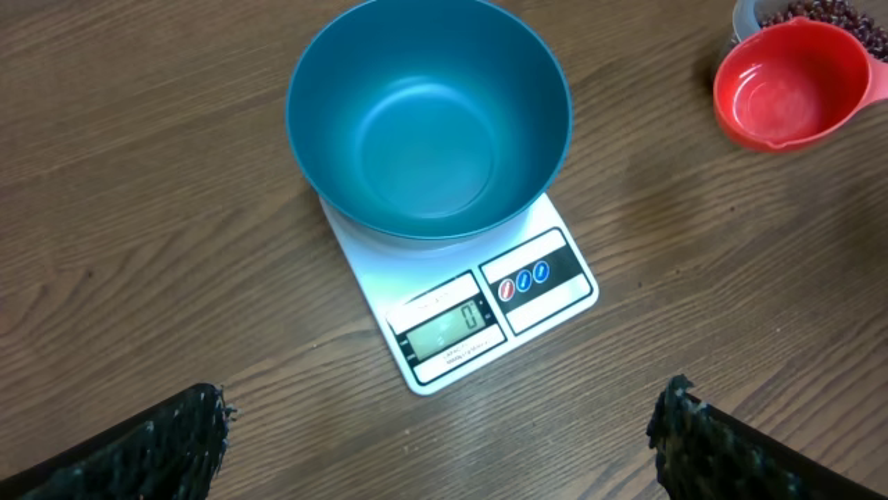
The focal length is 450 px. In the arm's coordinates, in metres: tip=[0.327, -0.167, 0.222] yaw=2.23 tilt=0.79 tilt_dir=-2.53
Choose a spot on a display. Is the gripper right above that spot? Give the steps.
Display: at (458, 324)
Spot straight below the gripper: (424, 405)
Offset right in the picture ~ 0.022 m
Offset up in the picture ~ 0.054 m
Picture right, in the arm's axes = (cos(yaw), sin(yaw)) = (cos(2.23), sin(2.23)) = (-0.612, 0.790)
Picture up, in the arm's axes = (-sin(yaw), cos(yaw)) = (-0.790, -0.612)
Move = offset right * picture right + offset up * picture up = 0.022 * (-0.612, 0.790) + 0.054 * (-0.790, -0.612) = (-0.056, -0.016) m
New position = tip + move = (0.327, -0.167) + (-0.056, -0.016) = (0.271, -0.183) m
Length of the move = sqrt((-0.056)**2 + (-0.016)**2) = 0.058 m
Lined up (within 0.02 m)? 0.058 >= 0.02, so no
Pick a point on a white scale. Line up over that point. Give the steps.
White scale: at (466, 296)
Spot straight below the gripper: (424, 405)
Offset right in the picture ~ 0.027 m
Offset up in the picture ~ 0.073 m
Picture right, in the arm's axes = (cos(yaw), sin(yaw)) = (cos(2.23), sin(2.23)) = (-0.612, 0.790)
Picture up, in the arm's axes = (-sin(yaw), cos(yaw)) = (-0.790, -0.612)
Move = offset right * picture right + offset up * picture up = 0.027 * (-0.612, 0.790) + 0.073 * (-0.790, -0.612) = (-0.074, -0.023) m
New position = tip + move = (0.327, -0.167) + (-0.074, -0.023) = (0.253, -0.190) m
Length of the move = sqrt((-0.074)**2 + (-0.023)**2) = 0.077 m
Lined up to begin with (within 0.02 m)? 0.077 >= 0.02, so no
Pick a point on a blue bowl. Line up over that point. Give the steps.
Blue bowl: at (430, 113)
Spot straight below the gripper: (424, 405)
Offset right in the picture ~ -0.002 m
Offset up in the picture ~ 0.205 m
Picture right, in the arm's axes = (cos(yaw), sin(yaw)) = (cos(2.23), sin(2.23)) = (-0.612, 0.790)
Picture up, in the arm's axes = (-sin(yaw), cos(yaw)) = (-0.790, -0.612)
Move = offset right * picture right + offset up * picture up = -0.002 * (-0.612, 0.790) + 0.205 * (-0.790, -0.612) = (-0.161, -0.127) m
New position = tip + move = (0.327, -0.167) + (-0.161, -0.127) = (0.166, -0.294) m
Length of the move = sqrt((-0.161)**2 + (-0.127)**2) = 0.205 m
Lined up to begin with (within 0.02 m)? 0.205 >= 0.02, so no
